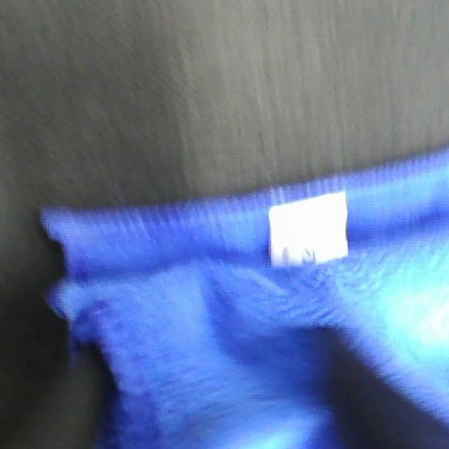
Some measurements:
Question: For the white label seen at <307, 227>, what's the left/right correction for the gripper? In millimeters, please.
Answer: It's 28 mm right.

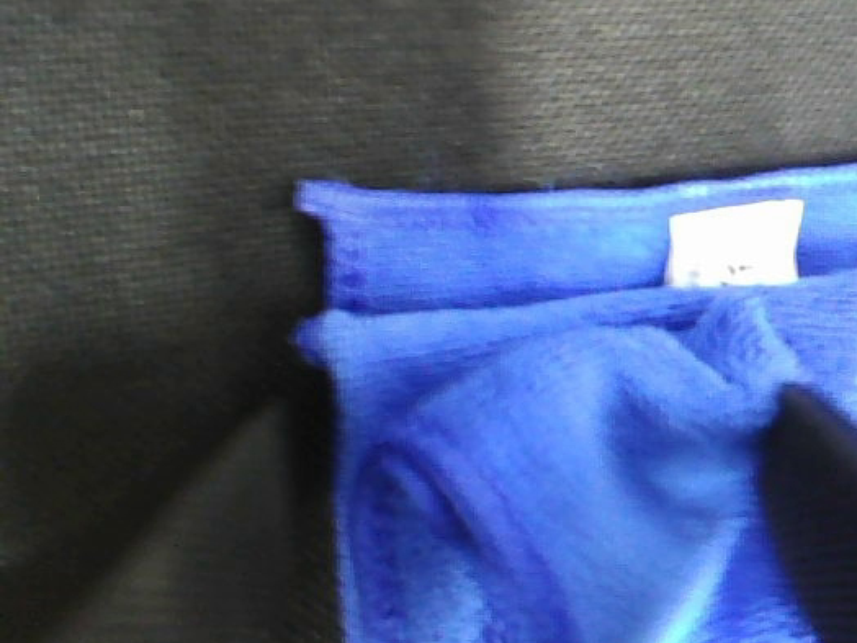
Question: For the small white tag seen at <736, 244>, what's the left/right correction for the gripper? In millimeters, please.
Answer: It's 36 mm right.

